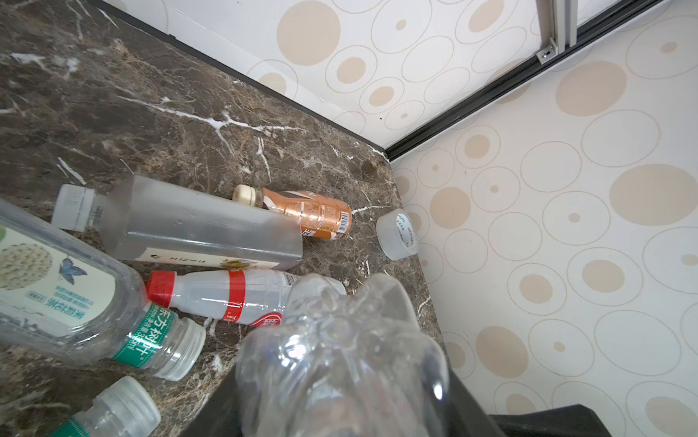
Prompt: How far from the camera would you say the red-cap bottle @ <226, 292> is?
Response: roughly 23.7 centimetres

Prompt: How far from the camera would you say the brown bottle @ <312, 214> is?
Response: roughly 34.7 centimetres

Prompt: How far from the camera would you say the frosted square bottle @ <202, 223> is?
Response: roughly 22.8 centimetres

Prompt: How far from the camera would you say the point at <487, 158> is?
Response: roughly 66.0 centimetres

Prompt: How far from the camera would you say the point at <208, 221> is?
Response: roughly 23.3 centimetres

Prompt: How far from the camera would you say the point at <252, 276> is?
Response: roughly 26.1 centimetres

